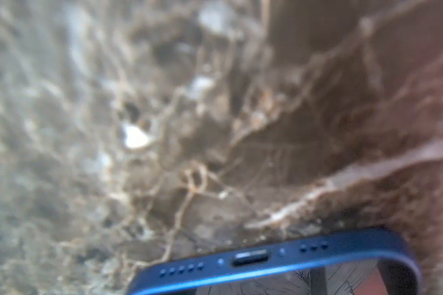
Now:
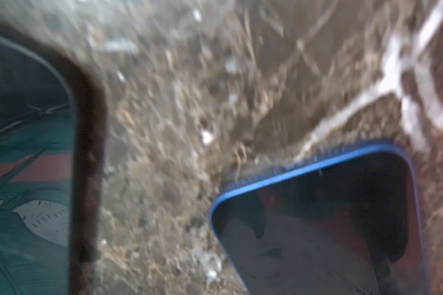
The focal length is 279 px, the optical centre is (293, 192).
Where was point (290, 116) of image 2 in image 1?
[301, 145]
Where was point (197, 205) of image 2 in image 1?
[102, 233]
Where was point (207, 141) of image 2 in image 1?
[134, 143]
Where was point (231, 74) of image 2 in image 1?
[210, 33]
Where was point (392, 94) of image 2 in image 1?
out of view
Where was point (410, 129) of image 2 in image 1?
out of view
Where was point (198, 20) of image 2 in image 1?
out of view
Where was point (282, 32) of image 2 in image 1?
out of view
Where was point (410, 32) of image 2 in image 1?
out of view
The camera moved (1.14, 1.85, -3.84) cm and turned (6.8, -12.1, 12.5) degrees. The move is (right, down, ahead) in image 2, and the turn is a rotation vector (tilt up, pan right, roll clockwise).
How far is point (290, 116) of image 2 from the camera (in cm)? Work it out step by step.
In image 1: (301, 145)
Lens distortion: small, but non-square pixels can throw off triangulation
Depth by eye ≈ 8.5 cm
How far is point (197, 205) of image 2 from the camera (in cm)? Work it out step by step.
In image 1: (102, 233)
Lens distortion: small
Without the rotation = (102, 233) rotated by (-6.8, 12.1, -12.5) degrees = (189, 293)
Parallax in y = 293 - 205 = 88 px
Pixels from centre = 293 - 192 = 101 px
Depth = (focal length * move down - pixels from centre * move ahead) / parallax = (279 * 1.85 - 101 * (-3.84)) / 88 = (516.15 - (-387.84)) / 88 = 903.99 / 88 = 10.3 cm
